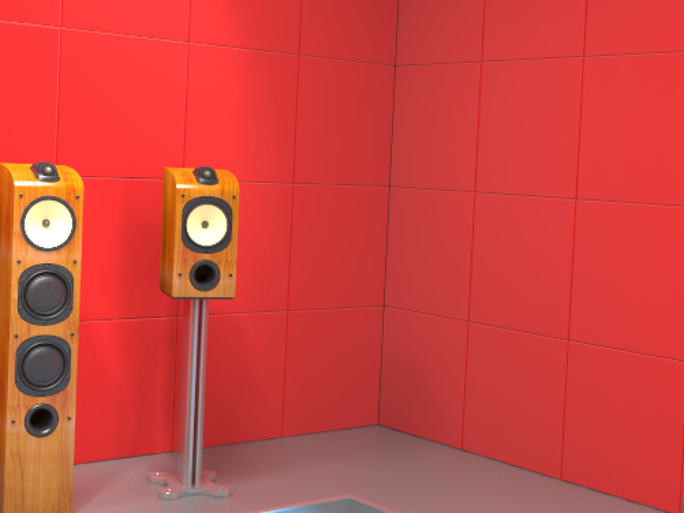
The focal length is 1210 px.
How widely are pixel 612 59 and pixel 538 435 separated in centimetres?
137

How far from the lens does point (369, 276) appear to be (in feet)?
16.4

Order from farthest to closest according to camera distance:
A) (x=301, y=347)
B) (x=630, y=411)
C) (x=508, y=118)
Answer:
(x=301, y=347) > (x=508, y=118) > (x=630, y=411)

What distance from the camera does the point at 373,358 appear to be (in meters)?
5.05

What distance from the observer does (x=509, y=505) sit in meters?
3.98

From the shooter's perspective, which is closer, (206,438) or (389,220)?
(206,438)

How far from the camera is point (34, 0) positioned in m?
3.98

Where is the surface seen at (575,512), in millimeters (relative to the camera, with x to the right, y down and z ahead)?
(752, 824, 3931)

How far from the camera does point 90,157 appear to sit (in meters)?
4.16

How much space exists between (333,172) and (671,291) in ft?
4.87

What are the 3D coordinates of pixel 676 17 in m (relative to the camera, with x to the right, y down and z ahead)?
(1.09, -0.78, 3.91)

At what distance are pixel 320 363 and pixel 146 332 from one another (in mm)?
816

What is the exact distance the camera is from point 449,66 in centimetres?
473

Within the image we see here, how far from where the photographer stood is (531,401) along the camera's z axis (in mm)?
4427

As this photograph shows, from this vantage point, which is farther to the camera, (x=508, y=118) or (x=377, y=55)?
(x=377, y=55)

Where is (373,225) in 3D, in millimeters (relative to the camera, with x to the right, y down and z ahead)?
(129, -127, 4985)

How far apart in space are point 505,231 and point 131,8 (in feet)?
5.19

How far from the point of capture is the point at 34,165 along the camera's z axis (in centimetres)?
355

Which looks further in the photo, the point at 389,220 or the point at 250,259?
the point at 389,220

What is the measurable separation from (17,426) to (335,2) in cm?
214

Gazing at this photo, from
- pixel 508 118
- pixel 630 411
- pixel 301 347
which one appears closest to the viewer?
pixel 630 411

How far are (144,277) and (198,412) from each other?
643 millimetres

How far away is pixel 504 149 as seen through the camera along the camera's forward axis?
4.52 metres
